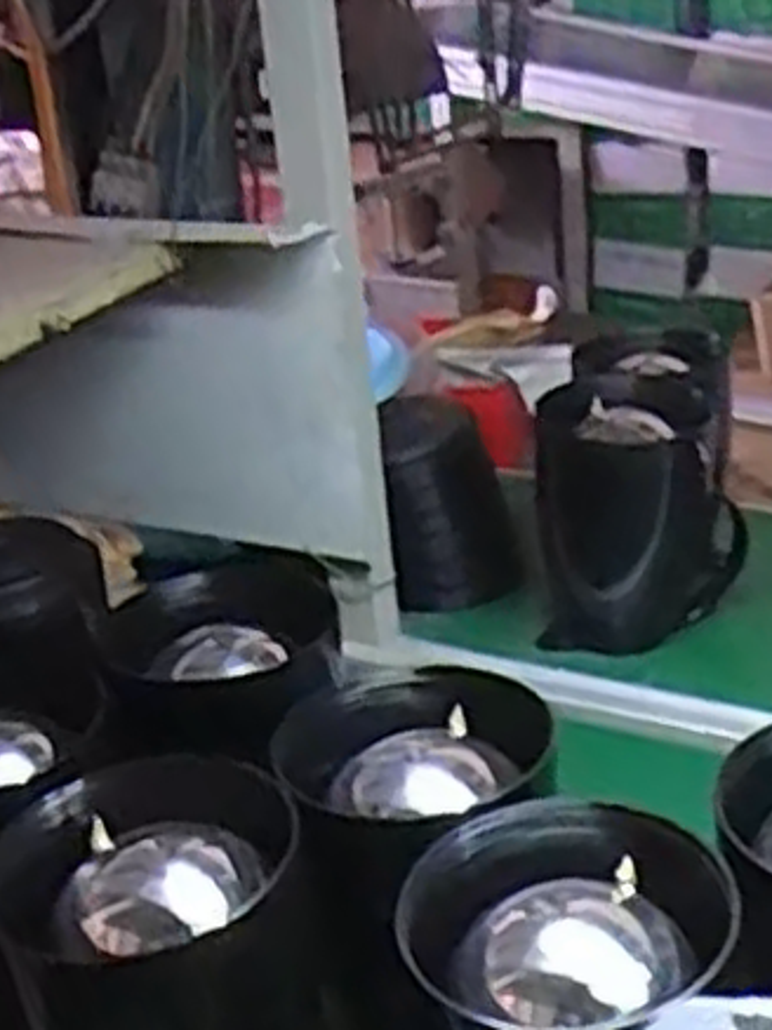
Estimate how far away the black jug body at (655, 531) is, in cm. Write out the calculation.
Edge pixels: (637, 378), (637, 654)
Actual size ≈ 21.2 cm
Apparent size = 654 − 378 = 276 px
Focal length ≈ 1430 px
Depth = focal length × actual size ÷ apparent size = 1430 × 21.2 ÷ 276 = 109.8 cm
